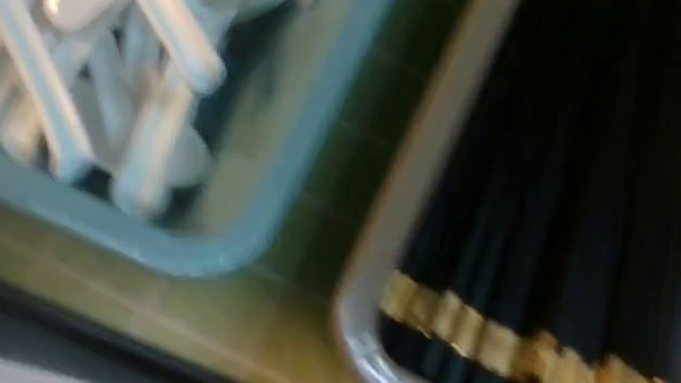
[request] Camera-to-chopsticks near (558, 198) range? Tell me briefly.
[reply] 0.443 metres.
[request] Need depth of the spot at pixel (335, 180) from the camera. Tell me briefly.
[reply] Around 0.431 metres.
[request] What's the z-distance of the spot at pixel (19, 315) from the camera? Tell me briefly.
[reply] It's about 0.371 metres away.
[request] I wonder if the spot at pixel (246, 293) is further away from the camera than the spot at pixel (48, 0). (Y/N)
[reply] Y
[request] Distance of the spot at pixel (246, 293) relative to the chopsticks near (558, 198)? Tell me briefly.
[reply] About 0.142 metres, straight-line.
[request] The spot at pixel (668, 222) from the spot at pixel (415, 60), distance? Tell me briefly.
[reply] Approximately 0.131 metres.
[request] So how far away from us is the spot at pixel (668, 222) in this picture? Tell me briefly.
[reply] It's about 0.454 metres away.
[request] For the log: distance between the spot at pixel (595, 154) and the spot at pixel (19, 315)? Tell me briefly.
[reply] That's roughly 0.251 metres.
